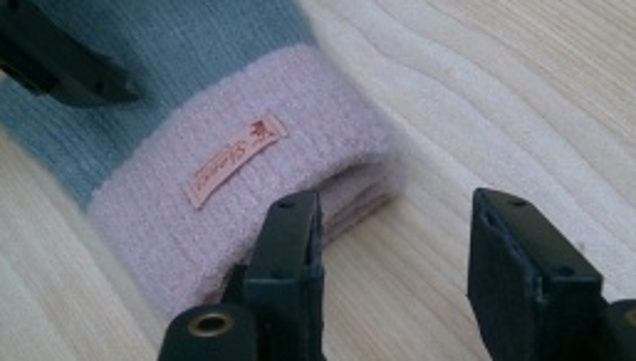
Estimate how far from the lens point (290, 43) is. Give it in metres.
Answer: Roughly 0.192 metres
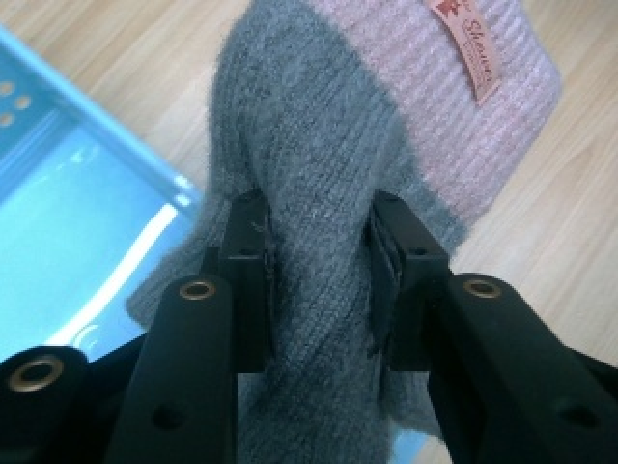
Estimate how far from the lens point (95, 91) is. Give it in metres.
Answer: Roughly 0.278 metres
